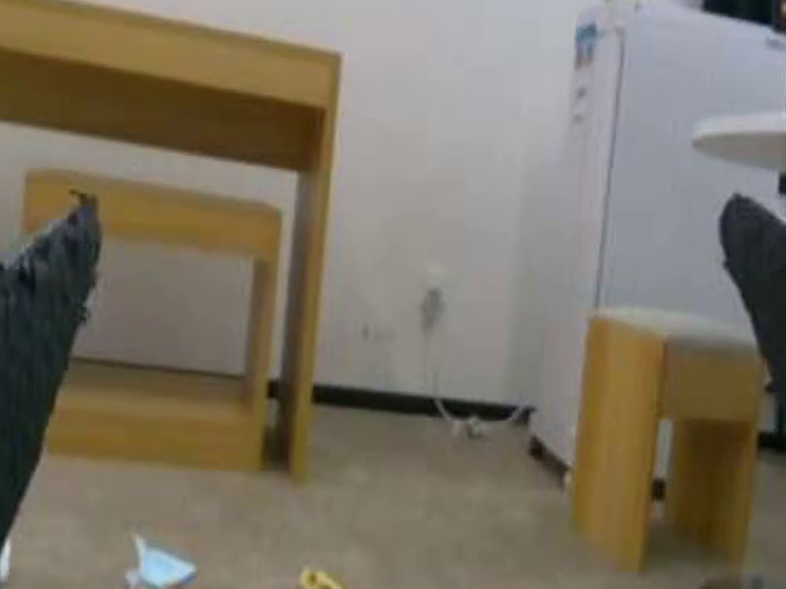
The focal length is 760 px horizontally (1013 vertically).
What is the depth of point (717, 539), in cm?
175.6
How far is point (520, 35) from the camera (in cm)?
249.4
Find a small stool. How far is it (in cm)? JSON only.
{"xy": [659, 363], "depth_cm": 161.0}
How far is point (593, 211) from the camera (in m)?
2.005
